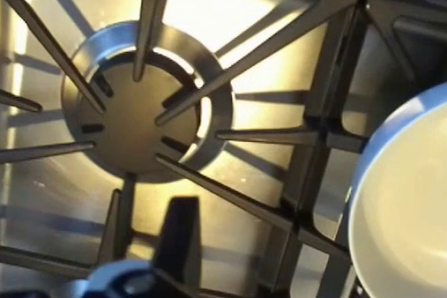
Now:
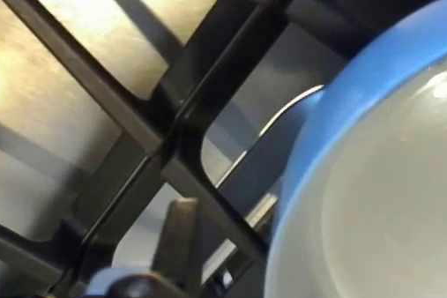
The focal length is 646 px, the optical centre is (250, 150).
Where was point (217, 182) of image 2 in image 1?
[332, 236]
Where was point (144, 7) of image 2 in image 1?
[259, 159]
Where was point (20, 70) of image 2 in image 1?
[208, 214]
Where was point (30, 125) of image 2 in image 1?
[222, 241]
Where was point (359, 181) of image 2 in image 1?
[393, 209]
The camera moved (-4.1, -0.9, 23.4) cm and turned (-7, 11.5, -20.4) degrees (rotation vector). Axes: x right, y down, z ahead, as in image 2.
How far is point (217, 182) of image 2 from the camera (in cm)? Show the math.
Match in image 1: (332, 236)
Lens distortion: small
With the camera's turn undone = (332, 236) rotated by (7, -11.5, 20.4) degrees = (183, 158)
Shift in x = 183 - 217 = -34 px
Pixels from centre = 183 - 250 = -67 px
Depth = (focal length × move right - pixels from centre × move ahead) / shift = (646 × (-4.1) - (-67) × 23.4) / (-34) = (-2648.6 - (-1567.8)) / (-34) = -1080.8 / (-34) = 31.8 cm
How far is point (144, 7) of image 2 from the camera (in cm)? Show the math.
Match in image 1: (259, 159)
Lens distortion: small
With the camera's turn undone = (259, 159) rotated by (7, -11.5, 20.4) degrees = (141, 60)
Shift in y = 60 - 7 = 53 px
Pixels from centre = 60 - 150 = -90 px
Depth = (focal length × move down - pixels from centre × move ahead) / shift = (646 × (-0.9) - (-90) × 23.4) / 53 = (-581.4 - (-2106)) / 53 = 1524.6 / 53 = 28.8 cm
